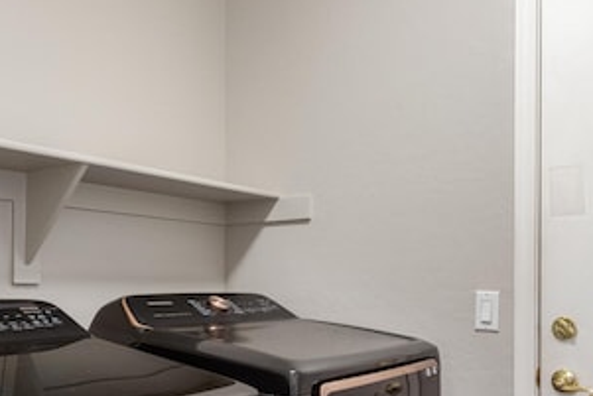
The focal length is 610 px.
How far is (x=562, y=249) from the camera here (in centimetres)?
161

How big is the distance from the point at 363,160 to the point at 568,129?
64cm

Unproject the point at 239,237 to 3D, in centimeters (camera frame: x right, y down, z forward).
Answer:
(-22, 16, 237)

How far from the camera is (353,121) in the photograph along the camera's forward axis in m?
2.08

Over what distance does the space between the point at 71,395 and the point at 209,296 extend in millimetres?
946

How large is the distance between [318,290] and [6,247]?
973mm

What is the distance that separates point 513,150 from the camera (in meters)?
1.72

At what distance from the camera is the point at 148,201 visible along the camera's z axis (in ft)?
6.96

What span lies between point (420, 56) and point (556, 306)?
0.86 meters

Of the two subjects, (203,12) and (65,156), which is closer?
(65,156)

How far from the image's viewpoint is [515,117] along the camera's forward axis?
1722mm

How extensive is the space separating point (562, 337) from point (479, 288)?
0.26 m

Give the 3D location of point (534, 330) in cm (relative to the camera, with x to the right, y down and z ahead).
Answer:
(65, 36, 161)

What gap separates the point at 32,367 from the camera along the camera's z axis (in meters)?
1.18

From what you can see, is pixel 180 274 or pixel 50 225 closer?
pixel 50 225

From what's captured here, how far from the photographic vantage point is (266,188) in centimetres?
230

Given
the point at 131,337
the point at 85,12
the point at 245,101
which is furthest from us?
the point at 245,101

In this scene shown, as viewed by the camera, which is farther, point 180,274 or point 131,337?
point 180,274

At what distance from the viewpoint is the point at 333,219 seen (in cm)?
209

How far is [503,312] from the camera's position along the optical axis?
5.50 feet

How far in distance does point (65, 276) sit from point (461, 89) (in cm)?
131

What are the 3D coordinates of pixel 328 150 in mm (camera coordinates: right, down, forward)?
(111, -154, 2138)

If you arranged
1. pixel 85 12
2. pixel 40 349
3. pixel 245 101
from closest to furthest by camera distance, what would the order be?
pixel 40 349 < pixel 85 12 < pixel 245 101
